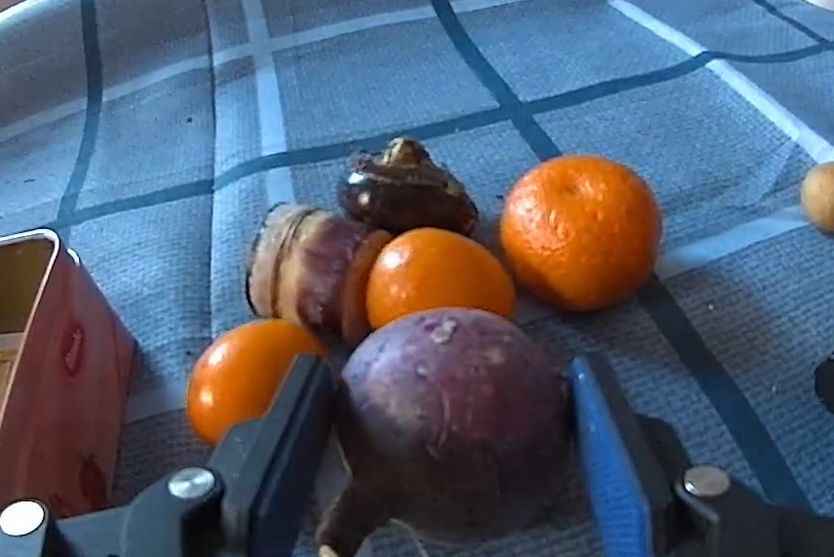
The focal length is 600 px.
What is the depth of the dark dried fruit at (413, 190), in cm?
18.5
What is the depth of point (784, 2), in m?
0.343
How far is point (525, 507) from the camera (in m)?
0.105
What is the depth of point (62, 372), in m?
0.131
